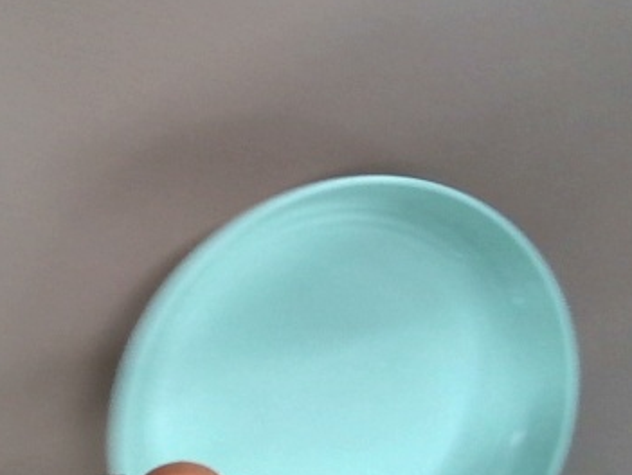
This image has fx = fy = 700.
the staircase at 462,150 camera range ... Not visible.
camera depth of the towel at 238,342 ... Not in this picture.
pixel 193,231 to pixel 252,304 dist ... 0.037 metres.
